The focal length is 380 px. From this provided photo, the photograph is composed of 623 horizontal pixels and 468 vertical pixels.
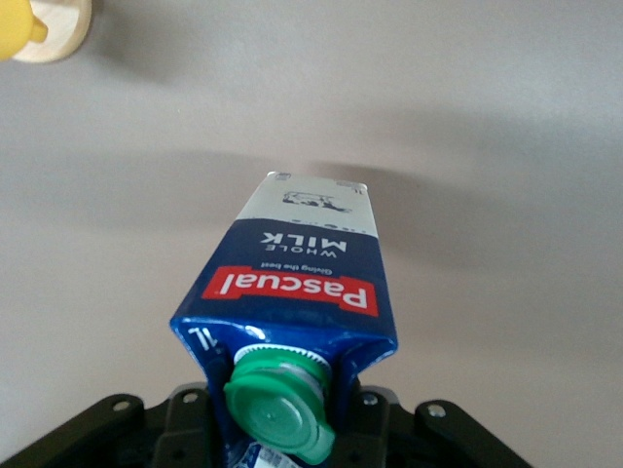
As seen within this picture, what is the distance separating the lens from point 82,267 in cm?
47.7

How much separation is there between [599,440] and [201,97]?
0.68 meters

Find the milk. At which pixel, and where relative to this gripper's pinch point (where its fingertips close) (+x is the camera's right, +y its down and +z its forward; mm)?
(292, 263), offset (2, -52, -19)

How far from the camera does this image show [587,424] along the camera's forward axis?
51.1 cm

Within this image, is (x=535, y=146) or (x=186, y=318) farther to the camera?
(x=535, y=146)

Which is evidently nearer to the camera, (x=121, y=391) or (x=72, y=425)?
(x=72, y=425)

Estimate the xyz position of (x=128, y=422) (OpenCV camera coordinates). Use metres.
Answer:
(-0.052, 0.052, 0.105)

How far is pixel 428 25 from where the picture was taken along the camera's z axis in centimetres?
35.6

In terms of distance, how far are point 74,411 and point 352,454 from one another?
0.65 meters

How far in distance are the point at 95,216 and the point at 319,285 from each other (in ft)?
1.36

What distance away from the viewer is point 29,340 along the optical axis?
1.719 feet

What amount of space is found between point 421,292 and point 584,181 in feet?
0.69

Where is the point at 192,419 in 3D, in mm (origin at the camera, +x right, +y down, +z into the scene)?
(-33, 49, 102)

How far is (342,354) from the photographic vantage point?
0.12m

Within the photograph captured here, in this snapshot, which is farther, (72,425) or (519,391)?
(519,391)

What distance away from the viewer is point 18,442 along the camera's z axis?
0.60 meters

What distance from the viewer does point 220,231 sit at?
17.59 inches

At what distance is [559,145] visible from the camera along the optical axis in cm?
38.7
